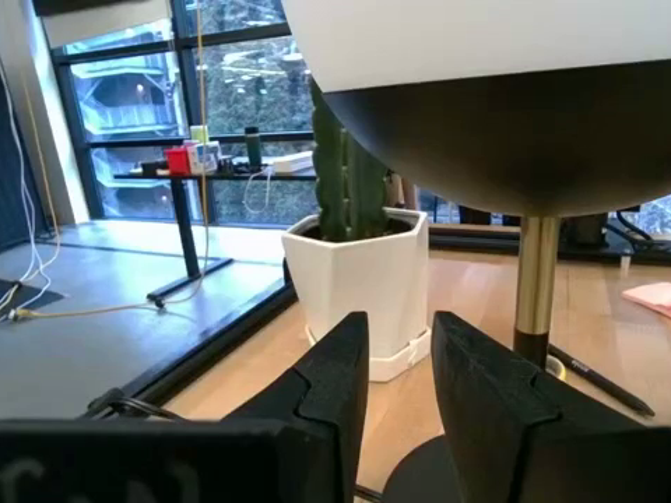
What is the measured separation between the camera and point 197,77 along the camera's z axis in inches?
144.84

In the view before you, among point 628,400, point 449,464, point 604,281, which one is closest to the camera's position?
point 449,464

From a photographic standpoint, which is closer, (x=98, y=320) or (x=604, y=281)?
(x=604, y=281)

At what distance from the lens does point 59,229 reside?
4.358m

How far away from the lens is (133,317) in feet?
8.490

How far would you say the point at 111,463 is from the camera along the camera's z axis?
3.6 cm

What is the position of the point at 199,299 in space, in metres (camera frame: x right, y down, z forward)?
(-0.819, 0.292, 2.771)

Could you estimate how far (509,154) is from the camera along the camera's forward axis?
0.401 ft

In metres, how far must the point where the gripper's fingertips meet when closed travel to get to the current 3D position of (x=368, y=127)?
0.065

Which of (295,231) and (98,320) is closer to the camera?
(295,231)

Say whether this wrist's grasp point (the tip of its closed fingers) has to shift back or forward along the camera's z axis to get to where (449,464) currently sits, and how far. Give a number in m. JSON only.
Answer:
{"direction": "forward", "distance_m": 0.174}

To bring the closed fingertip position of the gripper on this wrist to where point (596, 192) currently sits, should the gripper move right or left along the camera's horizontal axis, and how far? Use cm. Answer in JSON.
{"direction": "right", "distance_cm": 6.0}

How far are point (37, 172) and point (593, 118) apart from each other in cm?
489.1

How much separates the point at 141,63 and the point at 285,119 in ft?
4.602

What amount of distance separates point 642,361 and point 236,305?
242.5 cm

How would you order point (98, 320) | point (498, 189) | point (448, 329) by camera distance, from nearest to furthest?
point (448, 329)
point (498, 189)
point (98, 320)

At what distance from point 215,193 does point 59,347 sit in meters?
1.765

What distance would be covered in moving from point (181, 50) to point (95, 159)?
1366 mm

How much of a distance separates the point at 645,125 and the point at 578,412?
0.272ft

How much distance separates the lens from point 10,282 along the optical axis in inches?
125.58

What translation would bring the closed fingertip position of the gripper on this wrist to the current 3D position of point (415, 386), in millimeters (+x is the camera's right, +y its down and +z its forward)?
(59, 105, 307)

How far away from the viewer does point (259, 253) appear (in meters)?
3.547

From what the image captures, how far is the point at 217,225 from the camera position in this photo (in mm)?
3810

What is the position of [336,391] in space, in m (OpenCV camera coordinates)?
(0.000, 0.021, 0.067)

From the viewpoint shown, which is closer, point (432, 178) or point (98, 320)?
point (432, 178)

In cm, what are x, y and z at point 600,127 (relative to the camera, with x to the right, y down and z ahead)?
(6.6, -3.1, 10.9)

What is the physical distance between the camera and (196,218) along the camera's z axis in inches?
149.78
